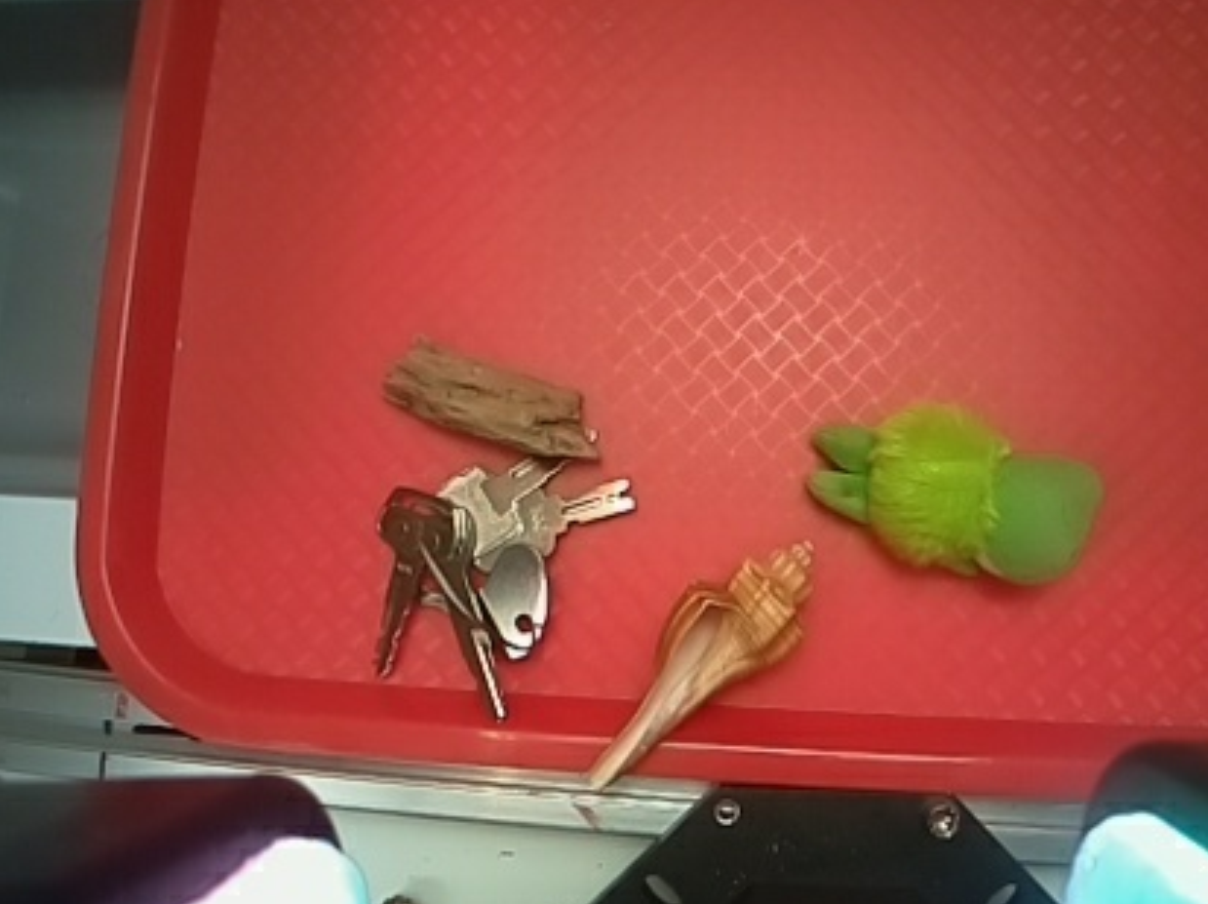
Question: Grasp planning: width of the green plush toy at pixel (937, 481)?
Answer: 4.2 cm

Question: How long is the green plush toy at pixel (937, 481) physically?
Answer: 8.1 cm

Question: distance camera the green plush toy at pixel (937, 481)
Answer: 26.3 cm

